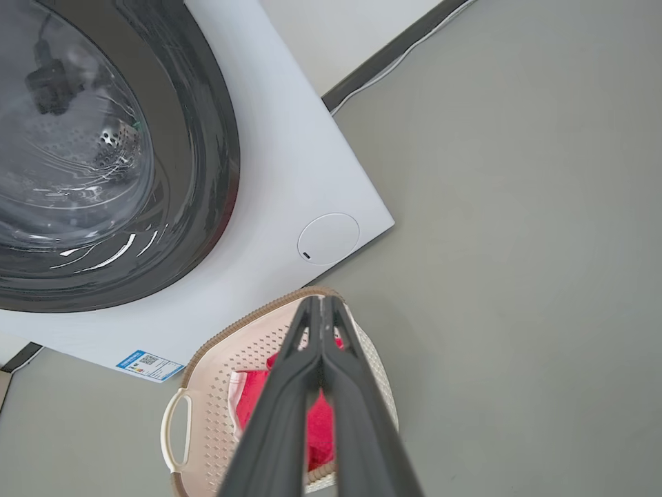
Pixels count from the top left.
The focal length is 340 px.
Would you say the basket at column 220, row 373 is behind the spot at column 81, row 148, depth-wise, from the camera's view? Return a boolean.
True

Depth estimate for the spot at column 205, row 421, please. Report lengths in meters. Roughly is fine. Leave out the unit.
0.45

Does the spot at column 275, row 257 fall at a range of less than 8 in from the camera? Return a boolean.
False

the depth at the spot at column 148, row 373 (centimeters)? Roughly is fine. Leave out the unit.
63

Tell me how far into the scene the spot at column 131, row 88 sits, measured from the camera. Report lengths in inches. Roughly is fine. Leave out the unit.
13

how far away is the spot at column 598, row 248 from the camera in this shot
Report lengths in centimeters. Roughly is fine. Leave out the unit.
39

